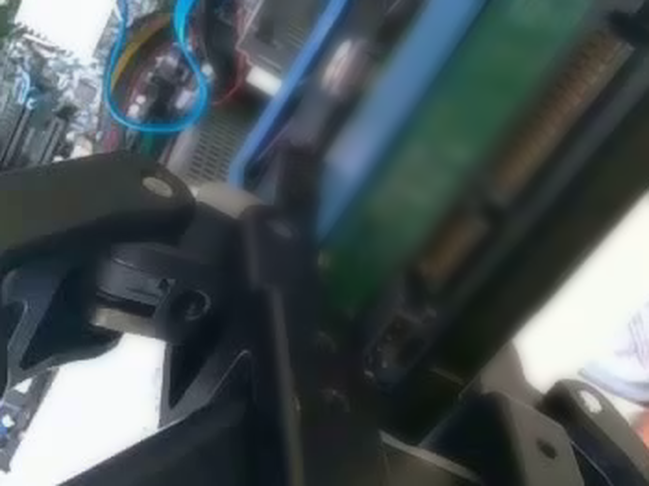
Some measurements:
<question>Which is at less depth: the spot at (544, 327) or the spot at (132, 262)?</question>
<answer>spot at (132, 262)</answer>
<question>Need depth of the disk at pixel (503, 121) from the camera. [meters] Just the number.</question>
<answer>0.102</answer>
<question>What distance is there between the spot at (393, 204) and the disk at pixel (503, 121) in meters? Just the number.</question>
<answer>0.025</answer>
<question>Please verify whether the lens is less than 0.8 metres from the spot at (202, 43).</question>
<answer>yes</answer>
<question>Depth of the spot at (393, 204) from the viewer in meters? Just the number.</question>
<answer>0.121</answer>
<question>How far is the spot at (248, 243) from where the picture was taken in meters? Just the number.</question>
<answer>0.110</answer>
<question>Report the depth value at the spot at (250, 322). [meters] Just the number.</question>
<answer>0.094</answer>
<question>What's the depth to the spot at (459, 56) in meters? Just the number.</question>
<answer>0.120</answer>
